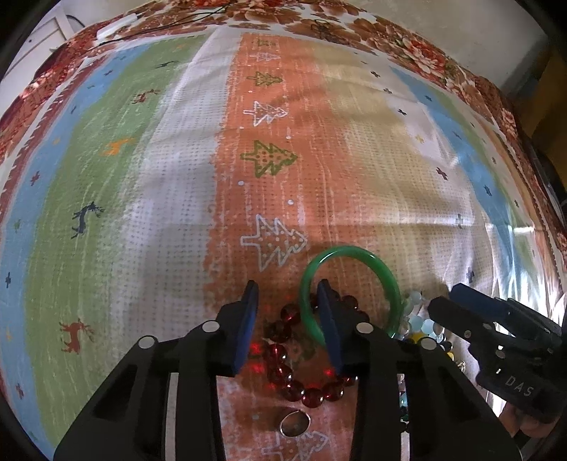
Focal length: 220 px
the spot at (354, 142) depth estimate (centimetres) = 18.7
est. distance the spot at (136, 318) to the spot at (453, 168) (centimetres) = 35.1
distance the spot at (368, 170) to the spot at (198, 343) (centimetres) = 17.7
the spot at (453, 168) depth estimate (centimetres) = 21.4
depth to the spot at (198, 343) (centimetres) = 6.7
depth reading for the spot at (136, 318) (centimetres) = 9.7
